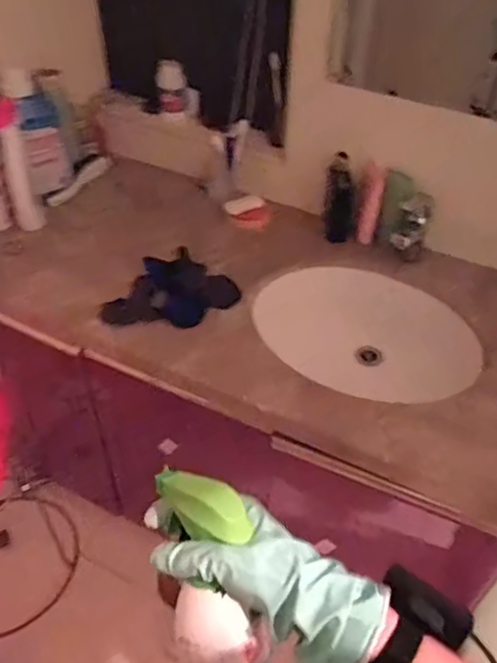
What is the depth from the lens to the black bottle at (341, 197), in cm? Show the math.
Edges: (342, 150), (337, 243)
True size parallel to the image plane ≈ 20.6 cm
Apparent size = sqrt((342 - 337)^2 + (243 - 150)^2) = 93 px
Focal length ≈ 560 px
Distance from the camera = focal length * true size / apparent size = 560 * 20.6 / 93 = 124.0 cm
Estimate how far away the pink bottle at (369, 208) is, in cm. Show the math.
Edges: (376, 163), (364, 245)
True size parallel to the image plane ≈ 18.1 cm
Apparent size = sqrt((376 - 364)^2 + (245 - 163)^2) = 83 px
Distance from the camera = focal length * true size / apparent size = 560 * 18.1 / 83 = 122.1 cm
